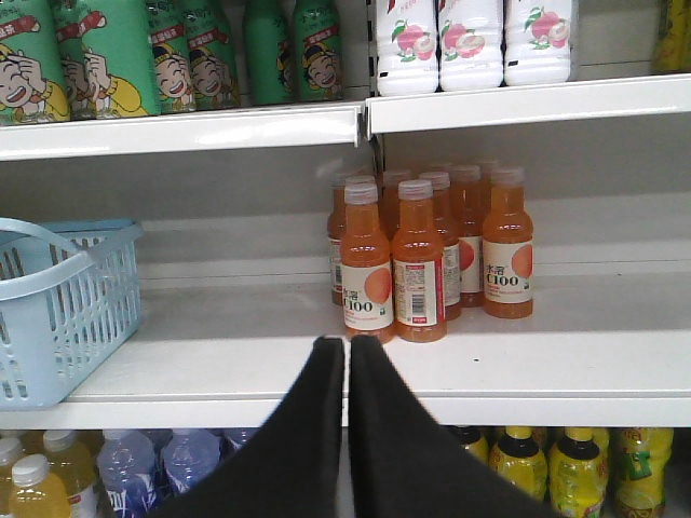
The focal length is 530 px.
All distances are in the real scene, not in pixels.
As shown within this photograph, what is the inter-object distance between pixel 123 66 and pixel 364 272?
33.1 cm

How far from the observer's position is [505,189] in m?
0.671

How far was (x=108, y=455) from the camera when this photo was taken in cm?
69.2

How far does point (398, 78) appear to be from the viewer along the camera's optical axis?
0.532 meters

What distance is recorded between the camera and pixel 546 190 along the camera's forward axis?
81.2cm

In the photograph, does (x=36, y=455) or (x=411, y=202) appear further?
(x=36, y=455)

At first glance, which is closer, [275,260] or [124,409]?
[124,409]

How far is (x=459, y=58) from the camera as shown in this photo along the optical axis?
1.721 ft

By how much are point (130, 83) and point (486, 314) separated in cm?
50.8

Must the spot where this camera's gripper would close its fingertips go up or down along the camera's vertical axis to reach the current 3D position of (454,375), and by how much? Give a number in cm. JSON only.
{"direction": "down", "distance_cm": 11.1}

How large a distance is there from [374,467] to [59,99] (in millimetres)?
574

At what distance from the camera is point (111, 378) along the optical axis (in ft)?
2.057

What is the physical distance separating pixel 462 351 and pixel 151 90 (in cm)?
44.3

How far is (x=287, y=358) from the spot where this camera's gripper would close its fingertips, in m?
0.537

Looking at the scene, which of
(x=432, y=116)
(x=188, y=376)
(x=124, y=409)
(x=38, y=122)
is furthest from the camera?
(x=188, y=376)

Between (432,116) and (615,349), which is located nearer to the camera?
(432,116)

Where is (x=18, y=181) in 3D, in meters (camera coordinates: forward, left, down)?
(0.898, 0.540, -0.105)

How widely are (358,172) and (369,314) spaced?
8.84 inches

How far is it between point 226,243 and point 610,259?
23.92 inches

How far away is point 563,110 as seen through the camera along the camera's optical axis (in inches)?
17.48

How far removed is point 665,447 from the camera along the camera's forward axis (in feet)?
2.225

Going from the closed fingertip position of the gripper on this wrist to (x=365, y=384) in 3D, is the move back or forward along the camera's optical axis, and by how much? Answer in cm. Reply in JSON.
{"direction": "back", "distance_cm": 2.8}

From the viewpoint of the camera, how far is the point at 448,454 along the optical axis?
0.073 metres

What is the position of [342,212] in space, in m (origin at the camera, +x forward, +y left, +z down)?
(0.737, 0.000, -0.044)

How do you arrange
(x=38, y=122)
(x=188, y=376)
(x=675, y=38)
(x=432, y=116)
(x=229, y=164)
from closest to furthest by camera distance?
(x=432, y=116), (x=38, y=122), (x=188, y=376), (x=675, y=38), (x=229, y=164)

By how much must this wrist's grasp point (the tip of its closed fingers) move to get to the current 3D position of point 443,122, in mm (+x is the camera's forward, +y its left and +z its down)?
(337, -86, -134)

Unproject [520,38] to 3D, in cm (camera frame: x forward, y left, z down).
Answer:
(51.6, -17.1, -19.9)
